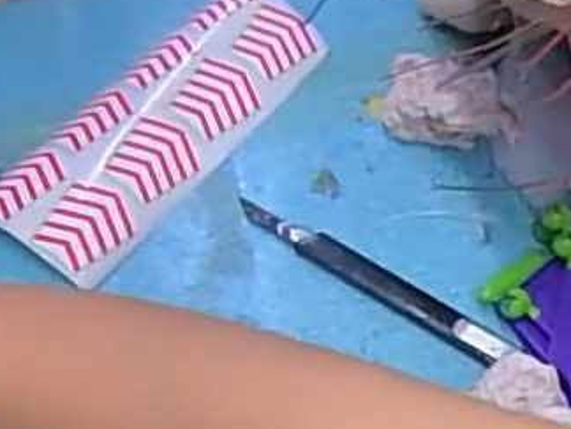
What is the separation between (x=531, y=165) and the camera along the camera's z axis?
540 millimetres

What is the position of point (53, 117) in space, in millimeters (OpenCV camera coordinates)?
(-129, -54, 572)

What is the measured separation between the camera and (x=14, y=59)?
601 mm

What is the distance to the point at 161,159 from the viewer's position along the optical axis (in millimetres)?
544

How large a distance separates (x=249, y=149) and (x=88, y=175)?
0.09 meters

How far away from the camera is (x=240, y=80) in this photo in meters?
0.57

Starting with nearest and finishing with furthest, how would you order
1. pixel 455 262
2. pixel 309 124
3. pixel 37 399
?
pixel 37 399
pixel 455 262
pixel 309 124

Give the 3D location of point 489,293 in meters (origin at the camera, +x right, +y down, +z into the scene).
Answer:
(0.096, 0.037, 0.489)

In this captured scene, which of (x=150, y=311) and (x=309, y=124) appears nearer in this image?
(x=150, y=311)

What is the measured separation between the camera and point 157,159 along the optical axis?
1.783ft

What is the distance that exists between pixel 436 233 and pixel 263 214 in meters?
0.09

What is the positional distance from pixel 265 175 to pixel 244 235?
1.52 inches

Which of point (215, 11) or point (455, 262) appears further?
point (215, 11)

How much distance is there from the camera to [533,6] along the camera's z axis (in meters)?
0.35

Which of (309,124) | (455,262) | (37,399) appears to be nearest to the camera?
(37,399)

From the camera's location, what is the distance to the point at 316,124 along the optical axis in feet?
1.88

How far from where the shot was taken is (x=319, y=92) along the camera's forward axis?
0.59 metres

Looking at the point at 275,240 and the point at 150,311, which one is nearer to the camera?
the point at 150,311

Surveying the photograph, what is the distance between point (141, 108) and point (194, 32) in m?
0.07

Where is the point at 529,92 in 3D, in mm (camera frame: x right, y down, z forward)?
(125, -62, 534)

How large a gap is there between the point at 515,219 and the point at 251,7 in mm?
194

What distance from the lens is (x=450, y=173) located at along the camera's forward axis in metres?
0.55

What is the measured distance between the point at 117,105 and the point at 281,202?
103 millimetres
